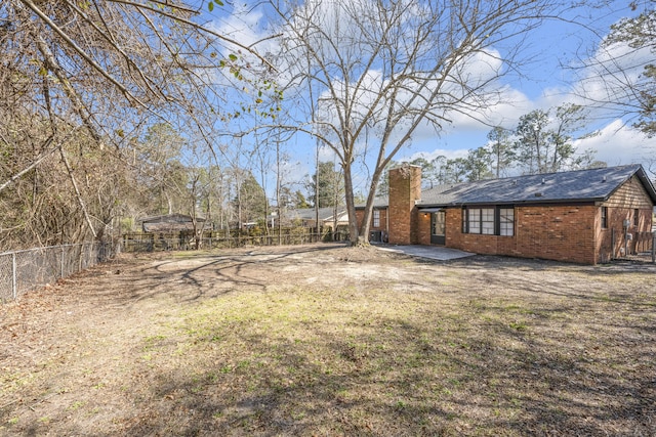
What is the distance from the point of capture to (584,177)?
39.8ft

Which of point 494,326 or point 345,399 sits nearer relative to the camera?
point 345,399

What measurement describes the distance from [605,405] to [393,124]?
11.6m

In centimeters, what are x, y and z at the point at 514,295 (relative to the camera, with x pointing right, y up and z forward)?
(416, -172, 632)

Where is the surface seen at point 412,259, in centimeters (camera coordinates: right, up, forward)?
(355, -172, 1187)

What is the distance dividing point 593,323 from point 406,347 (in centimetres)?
330

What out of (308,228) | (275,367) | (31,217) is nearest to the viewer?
(275,367)

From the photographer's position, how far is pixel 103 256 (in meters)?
11.9

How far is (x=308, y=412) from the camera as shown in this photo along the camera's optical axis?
8.36 feet

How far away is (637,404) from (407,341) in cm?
222

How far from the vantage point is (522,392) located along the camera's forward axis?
110 inches

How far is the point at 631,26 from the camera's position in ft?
21.6

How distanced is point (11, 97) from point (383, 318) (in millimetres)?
5947

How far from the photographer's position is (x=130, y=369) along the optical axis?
333cm

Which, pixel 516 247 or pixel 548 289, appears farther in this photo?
pixel 516 247

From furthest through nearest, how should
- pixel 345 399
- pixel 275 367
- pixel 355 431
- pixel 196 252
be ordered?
pixel 196 252 → pixel 275 367 → pixel 345 399 → pixel 355 431

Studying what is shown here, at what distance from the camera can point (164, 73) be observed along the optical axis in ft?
9.75

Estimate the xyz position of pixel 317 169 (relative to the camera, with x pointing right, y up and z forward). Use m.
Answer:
(-0.96, 4.37, 25.11)

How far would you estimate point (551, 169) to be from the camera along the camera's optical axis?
94.3 ft

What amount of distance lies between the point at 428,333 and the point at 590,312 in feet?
10.8

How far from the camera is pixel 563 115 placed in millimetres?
25391

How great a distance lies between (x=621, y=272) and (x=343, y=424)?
35.6 feet

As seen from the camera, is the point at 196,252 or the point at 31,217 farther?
the point at 196,252
